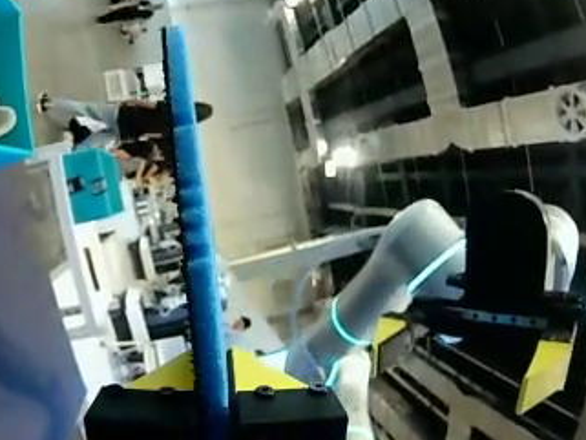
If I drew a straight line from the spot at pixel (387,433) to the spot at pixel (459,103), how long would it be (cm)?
704.6

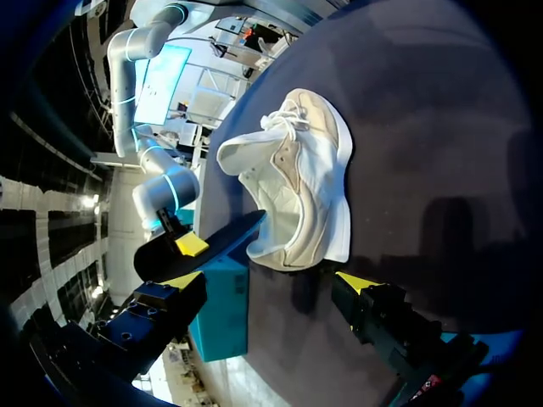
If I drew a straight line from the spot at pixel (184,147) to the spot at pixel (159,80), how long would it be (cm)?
238.6

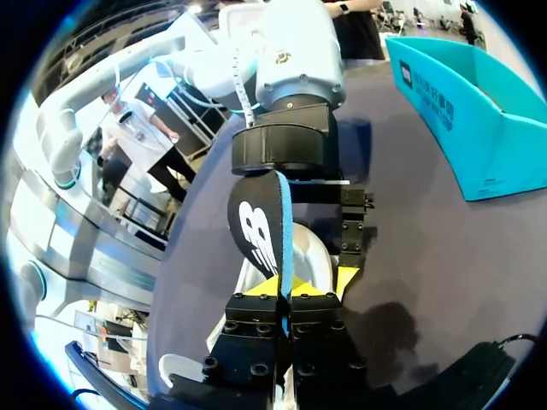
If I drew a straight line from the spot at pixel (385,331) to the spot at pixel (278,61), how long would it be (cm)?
28.6

